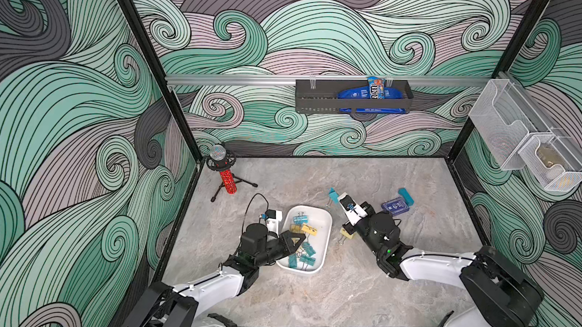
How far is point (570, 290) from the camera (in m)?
0.709
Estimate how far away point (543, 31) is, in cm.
78.1
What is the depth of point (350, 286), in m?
0.863
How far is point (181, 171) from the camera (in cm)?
113.5
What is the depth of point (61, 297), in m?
0.595
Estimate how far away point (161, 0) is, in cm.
79.2
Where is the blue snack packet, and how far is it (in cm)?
(376, 84), 92.1 cm
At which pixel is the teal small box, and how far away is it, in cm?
(408, 199), 106.6 cm
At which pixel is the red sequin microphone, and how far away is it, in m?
(220, 160), 0.876 m
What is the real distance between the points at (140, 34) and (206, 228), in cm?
67.5
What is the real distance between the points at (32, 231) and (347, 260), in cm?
80.1
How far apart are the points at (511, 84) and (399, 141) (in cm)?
45.5
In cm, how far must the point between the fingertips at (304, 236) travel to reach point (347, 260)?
18.7
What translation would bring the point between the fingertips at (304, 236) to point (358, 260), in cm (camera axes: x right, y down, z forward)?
18.1, 9.5, 7.1
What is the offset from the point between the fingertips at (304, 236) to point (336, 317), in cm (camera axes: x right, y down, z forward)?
9.7, 23.3, -4.4
